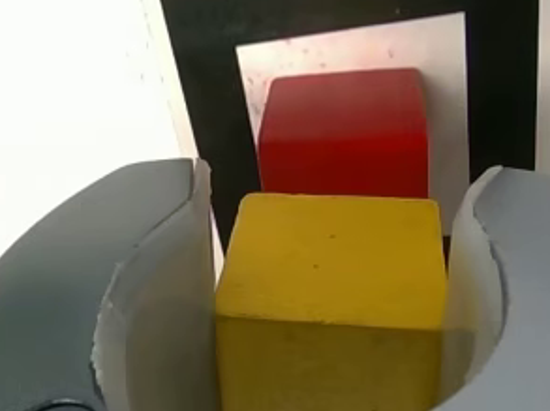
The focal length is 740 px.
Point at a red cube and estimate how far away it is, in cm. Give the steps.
Location: (342, 132)
Edges: (259, 134), (427, 134)
Size in pixels = 427 - 259 = 168 px
True size ≈ 3.9 cm
Depth = focal length × true size / size in pixels = 740 × 3.9 / 168 = 17.2 cm
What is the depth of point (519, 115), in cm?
20.4
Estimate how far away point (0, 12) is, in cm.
21.1
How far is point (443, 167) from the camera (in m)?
0.22
